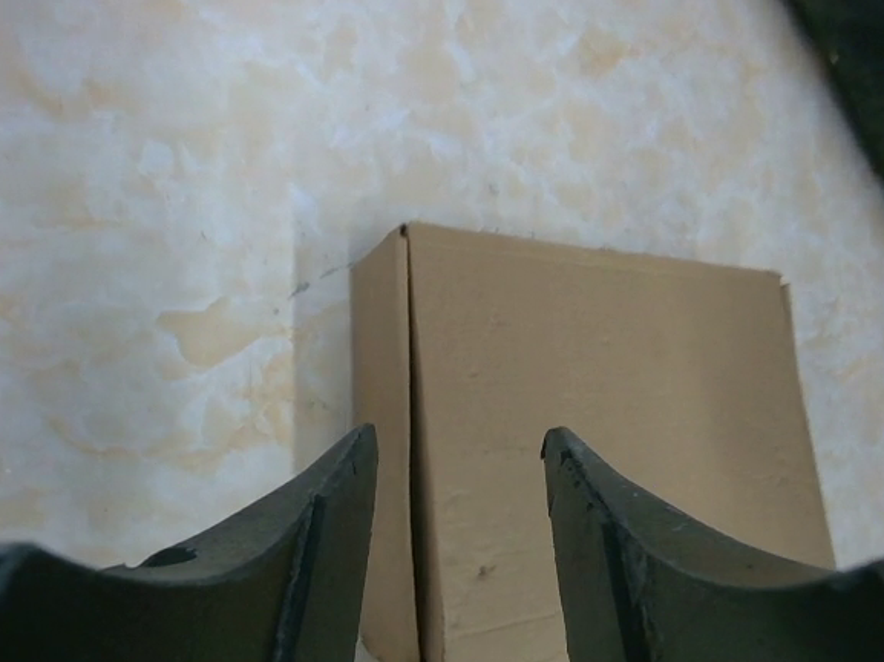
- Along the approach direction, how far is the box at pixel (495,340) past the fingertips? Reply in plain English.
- For the fingertips to be even with the box at pixel (495,340), the arm must advance 95 millimetres.
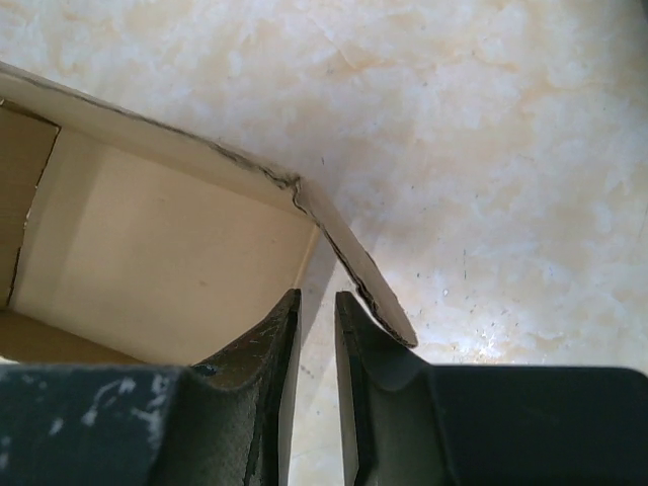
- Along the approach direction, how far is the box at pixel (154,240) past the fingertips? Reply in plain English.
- For the fingertips to be even with the box at pixel (154,240), the arm must advance 166 millimetres.
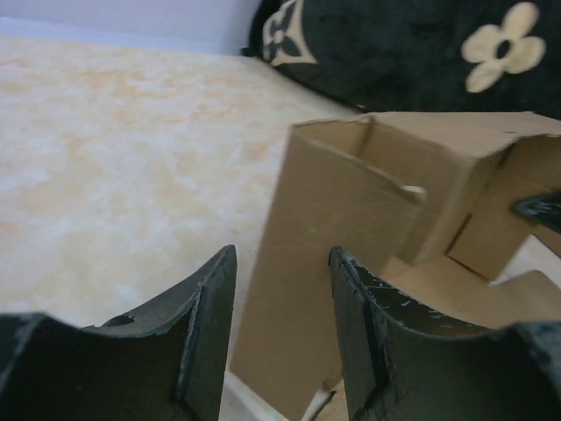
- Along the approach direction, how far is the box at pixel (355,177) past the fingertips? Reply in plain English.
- For the fingertips to be even with the box at pixel (355,177), the arm must advance 15 millimetres.
